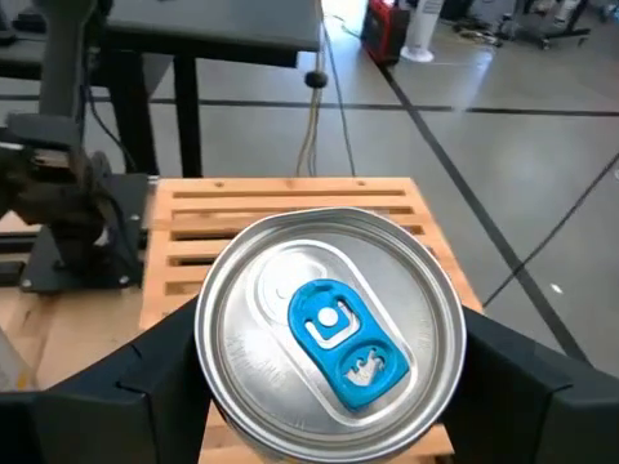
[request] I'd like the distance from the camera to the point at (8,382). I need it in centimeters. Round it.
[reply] Looks like 34cm.
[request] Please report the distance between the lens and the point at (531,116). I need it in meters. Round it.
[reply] 2.86m, roughly.
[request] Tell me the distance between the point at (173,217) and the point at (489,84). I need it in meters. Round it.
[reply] About 3.33m, straight-line.
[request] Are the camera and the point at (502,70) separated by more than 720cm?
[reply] Nope
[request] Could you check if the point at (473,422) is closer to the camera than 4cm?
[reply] Nope
